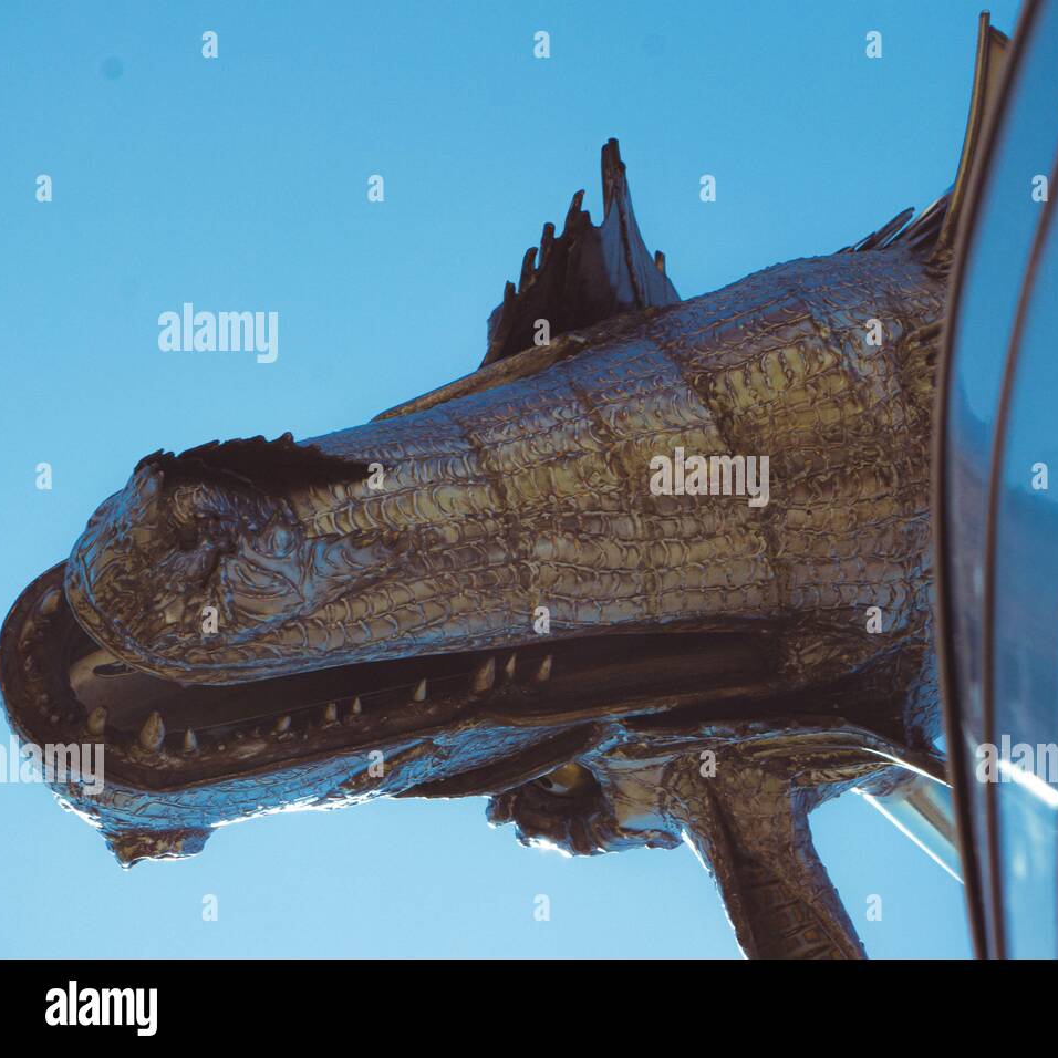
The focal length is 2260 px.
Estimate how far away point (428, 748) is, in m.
3.53
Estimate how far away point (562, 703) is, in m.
3.58
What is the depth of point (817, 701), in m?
3.77
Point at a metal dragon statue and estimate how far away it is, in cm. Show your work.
Position in the image: (542, 578)
Edges: (10, 722), (924, 477)
Apparent size = √((924 − 10)² + (722 − 477)²) = 946 px
True size ≈ 150.0 cm
Depth = focal length × true size ÷ apparent size = 2260 × 150.0 ÷ 946 = 358.4 cm
